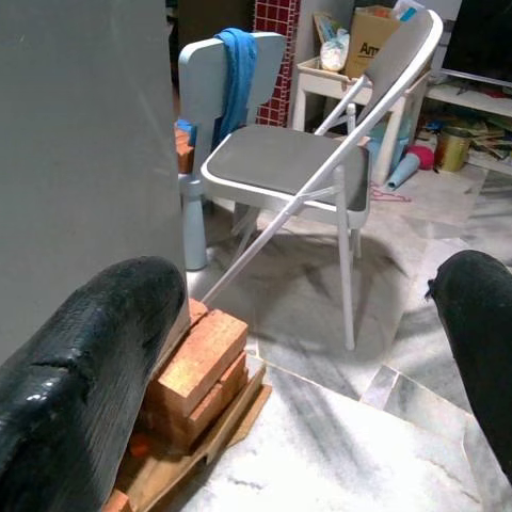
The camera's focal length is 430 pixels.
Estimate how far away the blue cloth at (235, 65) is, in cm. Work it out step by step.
Real span ≈ 22.7 cm
Endpoints: (235, 29), (235, 128)
Apparent span = 128 − 29 = 99 px
Distance from the camera = focal length × real span / apparent span = 430 × 22.7 / 99 = 98.6 cm
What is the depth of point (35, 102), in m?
0.373
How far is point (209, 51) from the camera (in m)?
0.928
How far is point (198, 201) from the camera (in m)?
1.167
